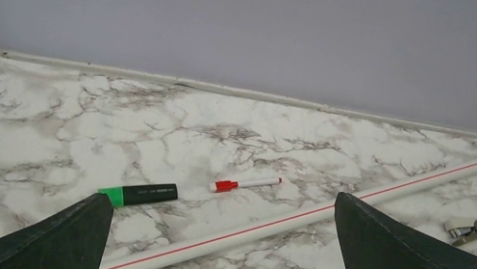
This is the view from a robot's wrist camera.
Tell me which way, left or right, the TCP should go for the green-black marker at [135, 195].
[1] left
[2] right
1
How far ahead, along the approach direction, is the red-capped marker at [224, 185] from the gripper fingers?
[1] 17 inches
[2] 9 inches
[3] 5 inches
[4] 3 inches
2
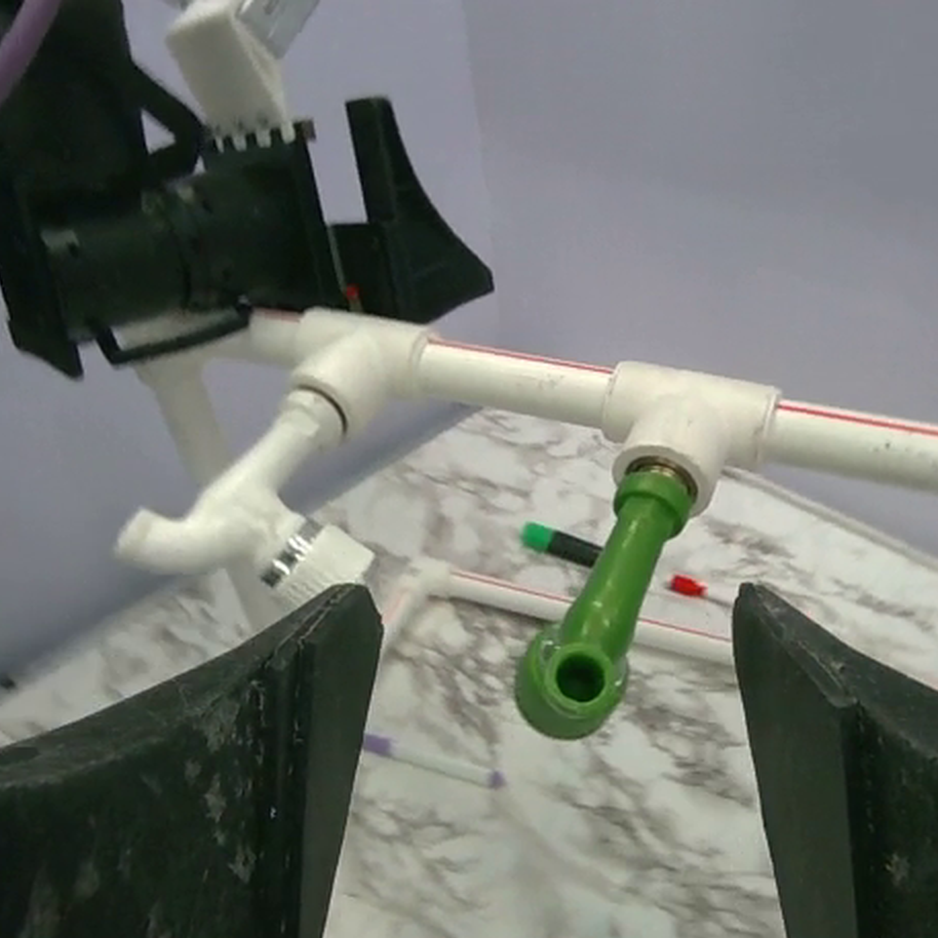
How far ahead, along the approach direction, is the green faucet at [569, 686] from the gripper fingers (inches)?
1 inch
